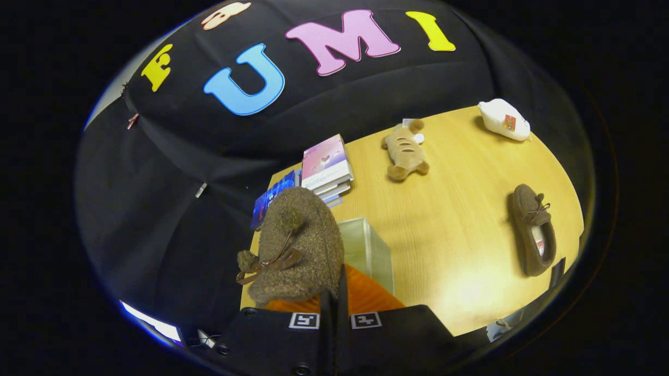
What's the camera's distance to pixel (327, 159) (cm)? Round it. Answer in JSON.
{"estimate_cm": 56}
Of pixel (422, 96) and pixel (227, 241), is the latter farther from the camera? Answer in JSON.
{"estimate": true}
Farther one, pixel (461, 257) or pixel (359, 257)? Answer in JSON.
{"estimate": "pixel (461, 257)"}
